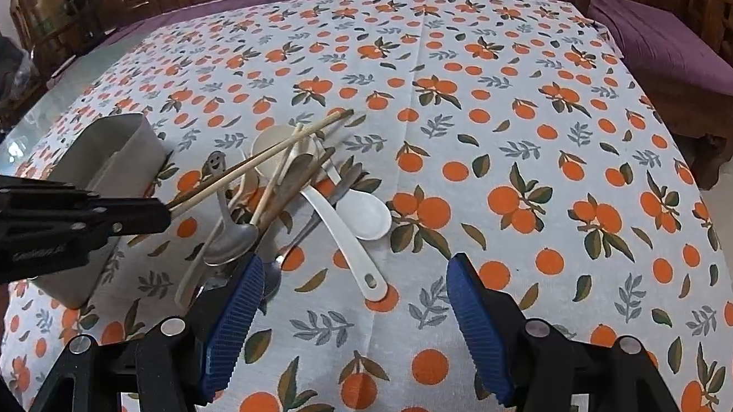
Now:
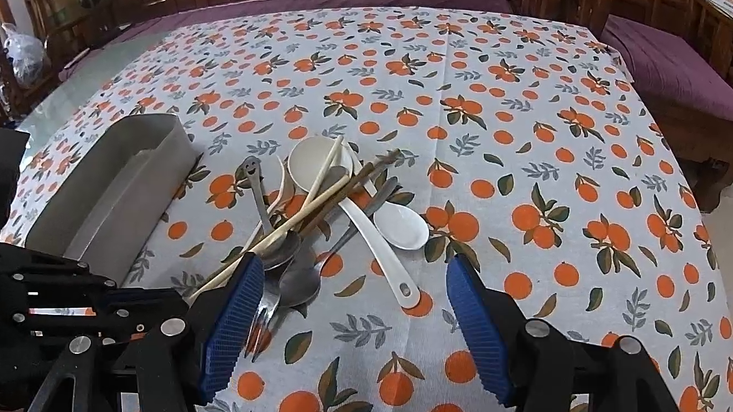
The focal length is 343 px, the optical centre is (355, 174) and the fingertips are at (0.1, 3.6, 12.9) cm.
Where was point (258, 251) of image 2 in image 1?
[216, 247]
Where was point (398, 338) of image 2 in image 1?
[361, 336]
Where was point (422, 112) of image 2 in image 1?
[392, 95]
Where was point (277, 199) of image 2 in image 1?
[239, 192]
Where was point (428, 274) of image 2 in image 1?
[394, 265]
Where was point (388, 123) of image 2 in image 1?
[357, 108]
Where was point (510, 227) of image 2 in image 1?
[486, 211]
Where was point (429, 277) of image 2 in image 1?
[395, 268]
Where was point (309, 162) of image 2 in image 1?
[273, 153]
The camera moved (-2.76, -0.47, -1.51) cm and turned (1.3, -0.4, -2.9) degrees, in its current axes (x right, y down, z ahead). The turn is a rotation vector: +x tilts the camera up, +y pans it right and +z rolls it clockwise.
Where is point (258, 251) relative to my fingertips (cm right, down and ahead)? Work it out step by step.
Match in image 1: (216, 247)
Lens distortion: too large to triangulate
Depth ~ 23.3 cm
Right of the camera ~ -6.9 cm
Down from the camera ~ 5.5 cm
From the fingertips = (right, down, depth) - fingertips = (-6.9, 5.5, 23.3) - (0.1, 3.6, 12.9) = (-7.0, 1.9, 10.4) cm
Between the fingers? no
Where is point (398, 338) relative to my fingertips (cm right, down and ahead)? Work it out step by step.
Match in image 1: (361, 336)
Lens distortion: too large to triangulate
Depth ~ 19.9 cm
Right of the camera ~ 2.8 cm
Down from the camera ~ 10.4 cm
From the fingertips = (right, down, depth) - fingertips = (2.8, 10.4, 19.9) - (0.1, 3.6, 12.9) = (2.7, 6.8, 7.0) cm
Between the fingers? no
